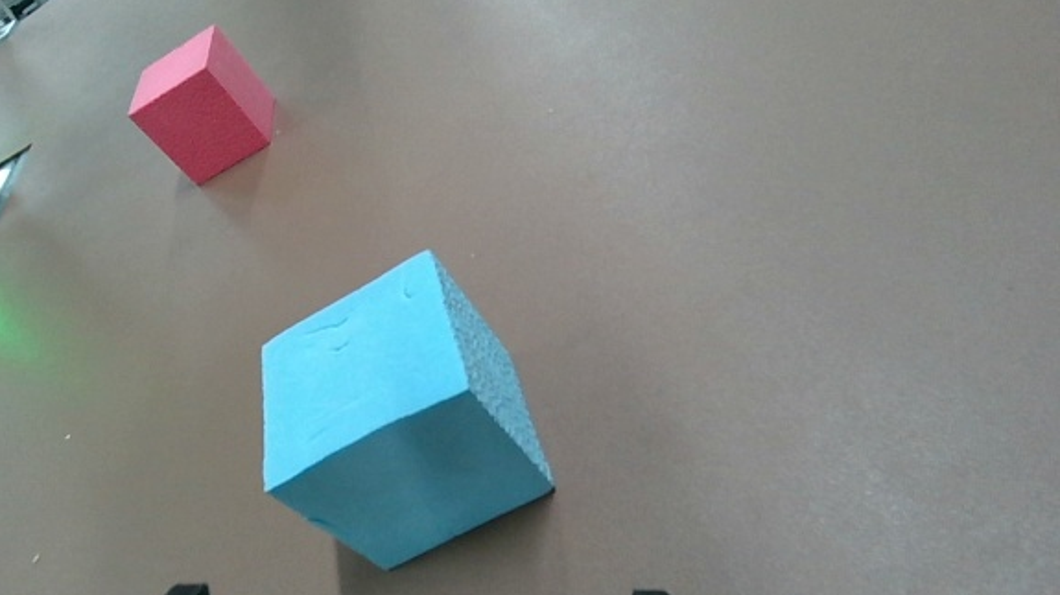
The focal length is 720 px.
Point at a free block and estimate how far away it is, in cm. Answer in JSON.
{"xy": [402, 443], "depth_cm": 18.9}
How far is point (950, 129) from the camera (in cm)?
23.3
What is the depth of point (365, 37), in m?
0.489
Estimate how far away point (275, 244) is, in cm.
38.2
